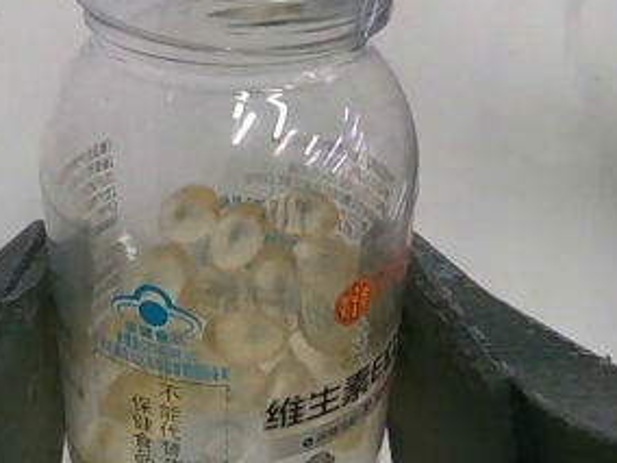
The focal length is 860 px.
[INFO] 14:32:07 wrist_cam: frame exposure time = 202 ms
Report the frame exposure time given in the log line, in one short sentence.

The frame exposure time is 202 ms.

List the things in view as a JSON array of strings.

["clear bottle", "pale yellow softgels", "dark gripper jaws", "white surface"]

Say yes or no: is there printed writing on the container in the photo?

Yes, there is printed writing on the container.

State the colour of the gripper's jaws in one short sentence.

The gripper's jaws are dark grey-green.

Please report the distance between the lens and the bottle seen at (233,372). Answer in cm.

10.4

